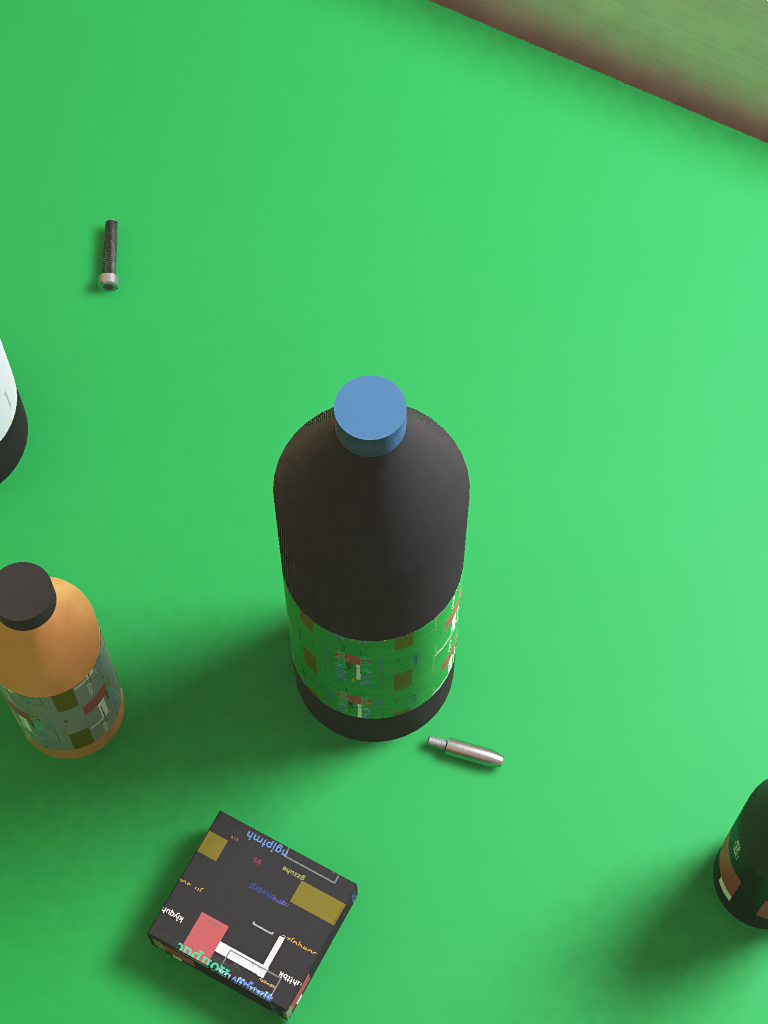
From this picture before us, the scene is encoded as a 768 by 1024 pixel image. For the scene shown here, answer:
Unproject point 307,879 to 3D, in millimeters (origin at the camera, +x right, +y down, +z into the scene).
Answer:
(-39, 188, 1051)

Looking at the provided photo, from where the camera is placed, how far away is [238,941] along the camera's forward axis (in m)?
1.038

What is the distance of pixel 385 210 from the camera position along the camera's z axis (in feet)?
4.092

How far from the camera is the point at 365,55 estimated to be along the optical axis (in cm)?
129.4

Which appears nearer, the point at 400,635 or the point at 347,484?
the point at 347,484

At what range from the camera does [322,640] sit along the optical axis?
98.7 cm

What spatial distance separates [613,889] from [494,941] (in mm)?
69

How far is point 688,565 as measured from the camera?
1.151 metres

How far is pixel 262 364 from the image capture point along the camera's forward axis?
1204 mm

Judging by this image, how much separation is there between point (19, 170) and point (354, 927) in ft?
1.679

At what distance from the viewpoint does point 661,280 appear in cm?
122.7

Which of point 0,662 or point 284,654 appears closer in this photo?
point 0,662

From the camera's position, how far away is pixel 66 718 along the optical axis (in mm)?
1046

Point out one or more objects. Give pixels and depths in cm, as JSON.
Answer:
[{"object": "box", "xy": [253, 914], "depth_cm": 104.4}, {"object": "plug", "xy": [467, 751], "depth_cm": 109.7}]

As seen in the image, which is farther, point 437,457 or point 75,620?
point 75,620

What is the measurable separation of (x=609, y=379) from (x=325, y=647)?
0.298 meters

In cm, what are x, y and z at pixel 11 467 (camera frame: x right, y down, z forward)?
(-21.3, -2.5, 117.1)

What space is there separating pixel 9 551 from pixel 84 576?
46mm
